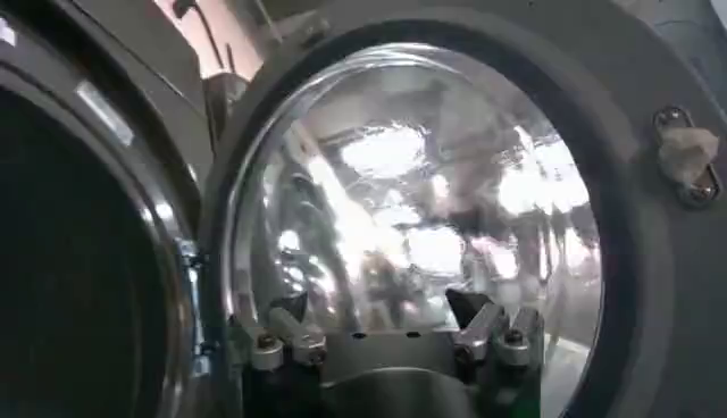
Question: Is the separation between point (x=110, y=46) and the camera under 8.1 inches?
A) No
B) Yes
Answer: A

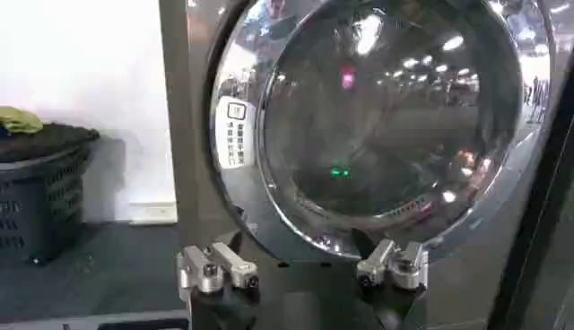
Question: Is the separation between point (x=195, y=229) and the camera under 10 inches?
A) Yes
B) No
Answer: B

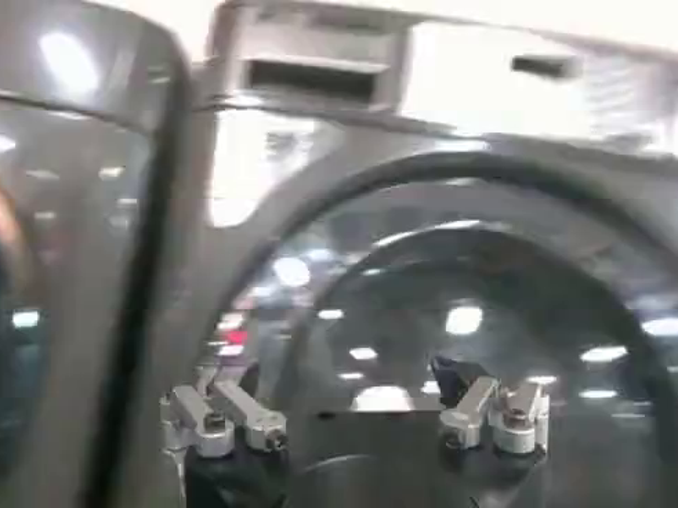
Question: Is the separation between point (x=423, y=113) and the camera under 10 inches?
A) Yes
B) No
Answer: B

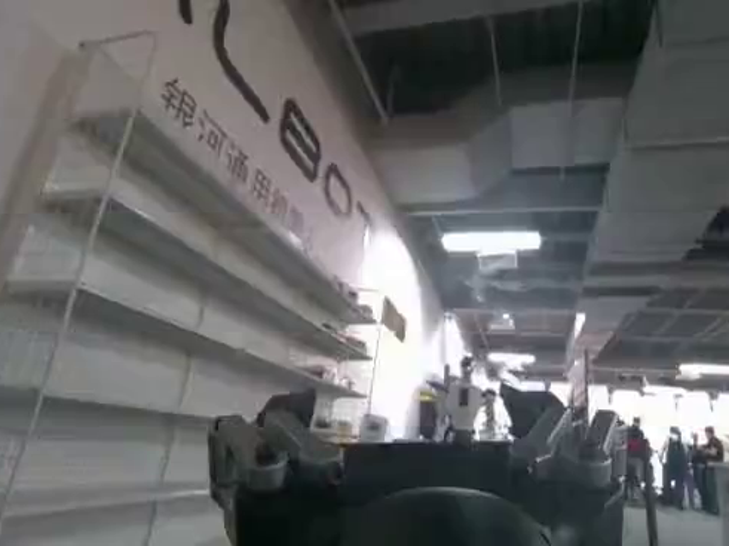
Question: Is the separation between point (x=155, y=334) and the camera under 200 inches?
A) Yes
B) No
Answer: A

